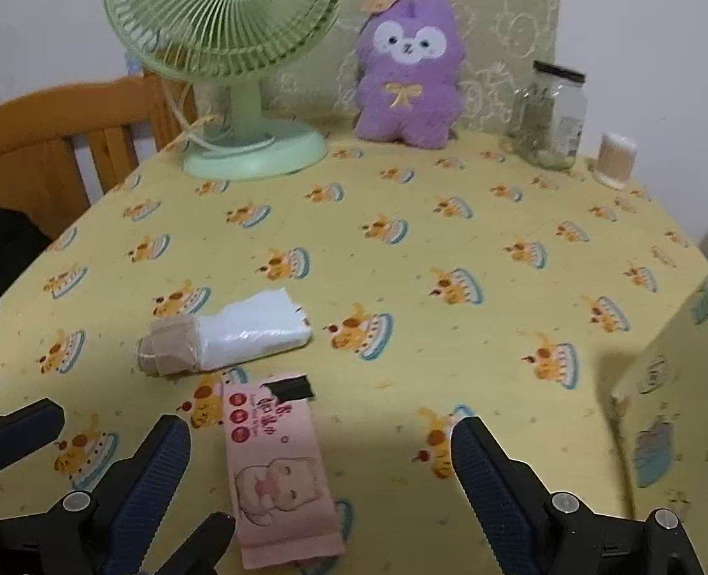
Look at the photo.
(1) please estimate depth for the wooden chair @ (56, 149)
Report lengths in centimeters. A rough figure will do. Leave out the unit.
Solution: 59
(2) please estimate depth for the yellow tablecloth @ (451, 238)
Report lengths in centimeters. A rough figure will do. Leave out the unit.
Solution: 30
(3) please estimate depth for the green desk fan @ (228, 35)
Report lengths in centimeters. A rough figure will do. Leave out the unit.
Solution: 26
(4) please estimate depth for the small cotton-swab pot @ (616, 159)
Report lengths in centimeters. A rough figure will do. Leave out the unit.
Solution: 43
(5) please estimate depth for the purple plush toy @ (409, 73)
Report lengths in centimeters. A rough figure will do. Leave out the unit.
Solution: 42
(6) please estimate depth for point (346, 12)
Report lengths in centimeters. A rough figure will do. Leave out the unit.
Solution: 46
